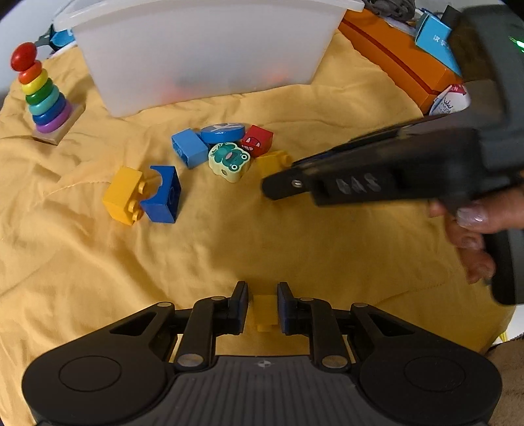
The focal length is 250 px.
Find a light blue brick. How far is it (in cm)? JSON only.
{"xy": [190, 147], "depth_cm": 17.8}
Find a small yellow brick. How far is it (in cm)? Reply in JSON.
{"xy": [264, 311], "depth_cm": 14.8}
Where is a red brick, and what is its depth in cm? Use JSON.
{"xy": [259, 141], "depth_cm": 18.7}
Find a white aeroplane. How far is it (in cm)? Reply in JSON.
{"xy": [223, 131], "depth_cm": 17.8}
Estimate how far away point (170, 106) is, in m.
0.211
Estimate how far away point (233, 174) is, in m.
0.179
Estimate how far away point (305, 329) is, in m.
0.097
